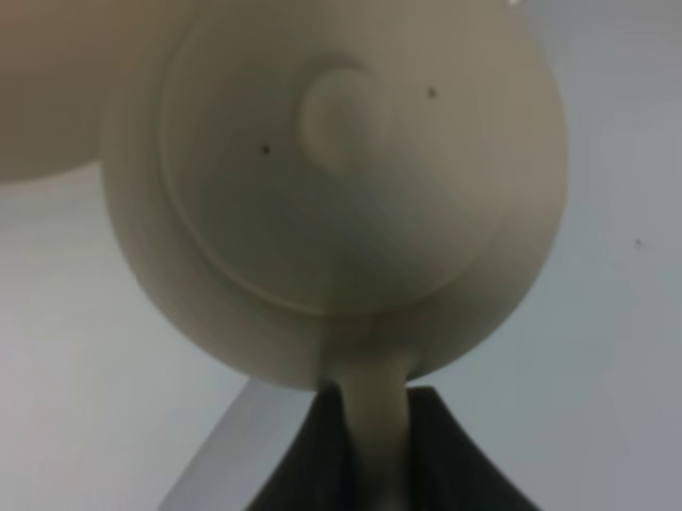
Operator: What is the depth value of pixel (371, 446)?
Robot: 10.1 centimetres.
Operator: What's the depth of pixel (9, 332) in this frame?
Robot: 25.7 centimetres.
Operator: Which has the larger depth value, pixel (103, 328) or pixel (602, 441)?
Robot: Pixel (602, 441).
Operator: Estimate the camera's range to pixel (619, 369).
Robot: 32.4 centimetres.
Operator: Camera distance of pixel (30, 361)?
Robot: 28.0 centimetres.
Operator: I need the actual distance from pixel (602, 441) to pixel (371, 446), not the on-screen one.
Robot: 28.1 centimetres.
